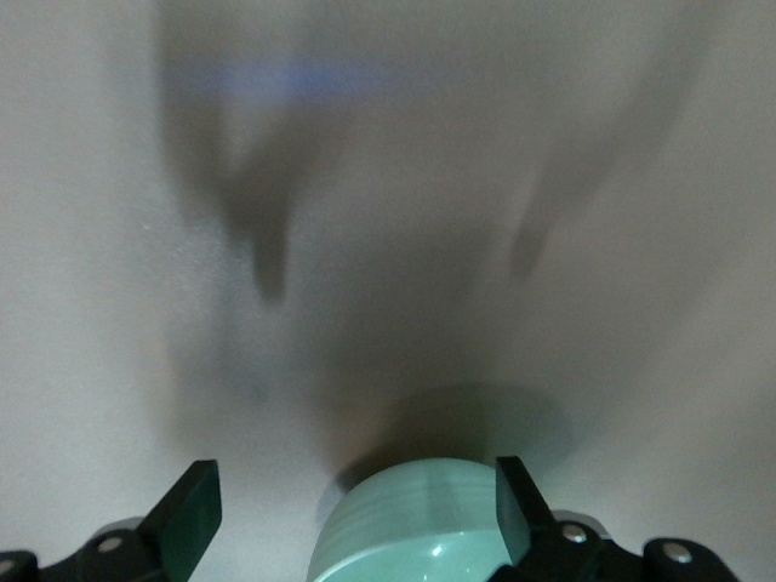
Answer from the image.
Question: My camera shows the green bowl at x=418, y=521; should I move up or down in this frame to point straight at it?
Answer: down

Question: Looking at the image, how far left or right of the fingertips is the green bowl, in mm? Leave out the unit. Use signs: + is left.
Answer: -22

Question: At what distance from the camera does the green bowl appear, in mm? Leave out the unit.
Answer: 191

